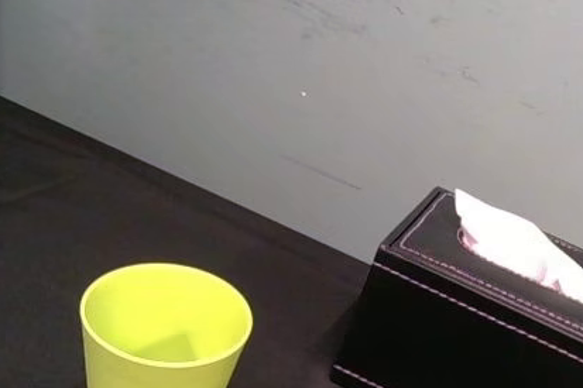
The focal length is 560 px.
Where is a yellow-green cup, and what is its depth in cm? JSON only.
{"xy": [165, 373], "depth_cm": 19.1}
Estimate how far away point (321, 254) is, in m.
0.455
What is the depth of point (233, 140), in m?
0.759
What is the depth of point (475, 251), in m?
0.318
